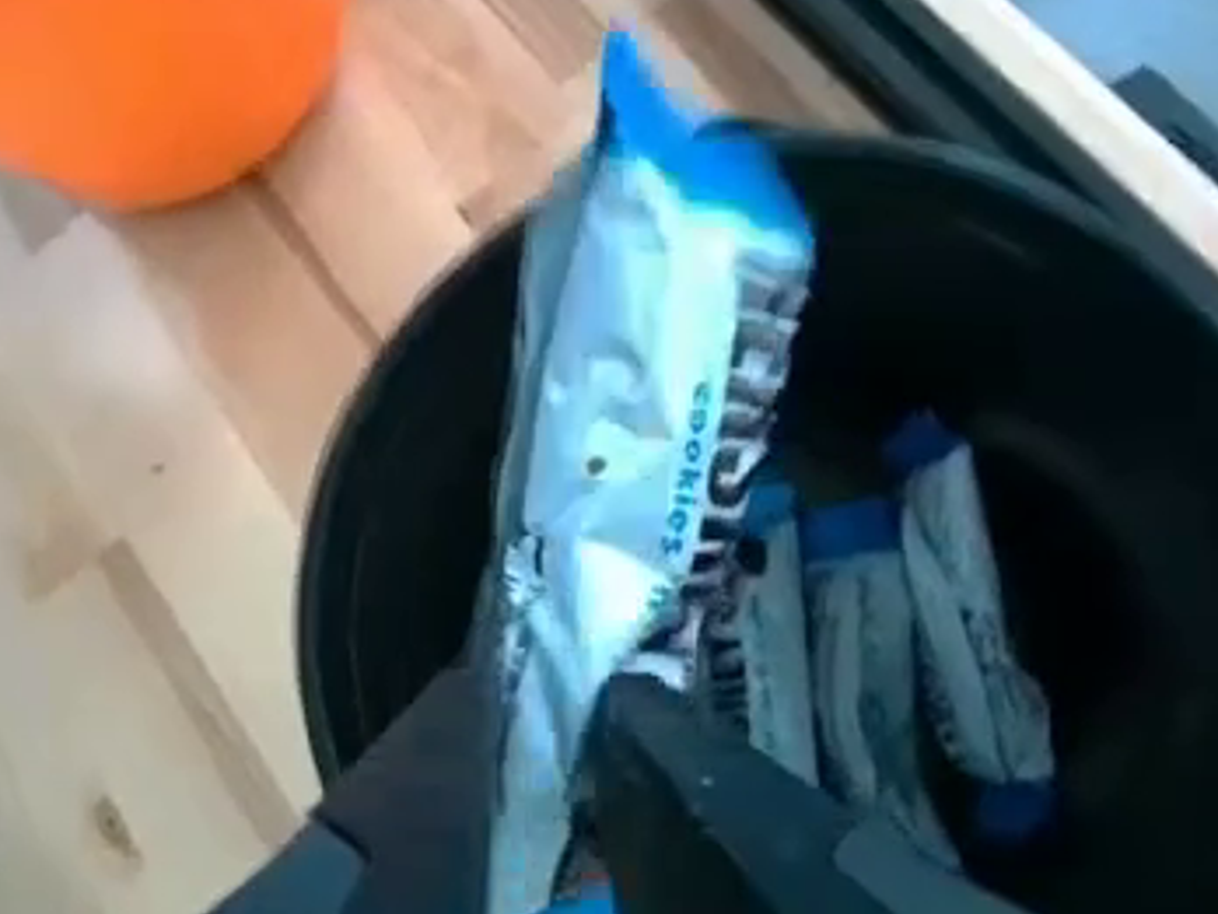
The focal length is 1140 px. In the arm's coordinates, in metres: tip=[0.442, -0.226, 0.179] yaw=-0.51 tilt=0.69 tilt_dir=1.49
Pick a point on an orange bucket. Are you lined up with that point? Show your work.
Orange bucket: at (54, 43)
Spot straight below the gripper: (573, 735)
Offset right in the picture ≈ -0.122 m
Offset up in the picture ≈ 0.150 m
Picture right, in the arm's axes = (cos(yaw), sin(yaw)) = (cos(-0.51), sin(-0.51)) = (0.873, -0.488)
Picture up, in the arm's axes = (-sin(yaw), cos(yaw)) = (0.488, 0.873)
Move = offset right × picture right + offset up × picture up = -0.122 × (0.873, -0.488) + 0.150 × (0.488, 0.873) = (-0.033, 0.190) m
New position = tip + move = (0.442, -0.226) + (-0.033, 0.190) = (0.409, -0.036) m
Distance to move = √((-0.033)² + 0.190²) = 0.193 m
Lined up (within 0.02 m)? 0.193 ≥ 0.02, so no
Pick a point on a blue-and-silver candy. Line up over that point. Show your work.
Blue-and-silver candy: at (645, 516)
Spot straight below the gripper: (573, 735)
Offset right in the picture ≈ 0.009 m
Offset up in the picture ≈ 0.019 m
Picture right, in the arm's axes = (cos(yaw), sin(yaw)) = (cos(-0.51), sin(-0.51)) = (0.873, -0.488)
Picture up, in the arm's axes = (-sin(yaw), cos(yaw)) = (0.488, 0.873)
Move = offset right × picture right + offset up × picture up = 0.009 × (0.873, -0.488) + 0.019 × (0.488, 0.873) = (0.017, 0.012) m
New position = tip + move = (0.442, -0.226) + (0.017, 0.012) = (0.459, -0.214) m
Distance to move = √(0.017² + 0.012²) = 0.021 m
Lined up already (within 0.02 m)? 0.021 ≥ 0.02, so no
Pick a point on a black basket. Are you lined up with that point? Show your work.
Black basket: at (1205, 449)
Spot straight below the gripper: (573, 735)
Offset right in the picture ≈ 0.078 m
Offset up in the picture ≈ 0.045 m
Picture right, in the arm's axes = (cos(yaw), sin(yaw)) = (cos(-0.51), sin(-0.51)) = (0.873, -0.488)
Picture up, in the arm's axes = (-sin(yaw), cos(yaw)) = (0.488, 0.873)
Move = offset right × picture right + offset up × picture up = 0.078 × (0.873, -0.488) + 0.045 × (0.488, 0.873) = (0.090, 0.001) m
New position = tip + move = (0.442, -0.226) + (0.090, 0.001) = (0.532, -0.225) m
Distance to move = √(0.090² + 0.001²) = 0.090 m
Lined up (within 0.02 m)? 0.090 ≥ 0.02, so no
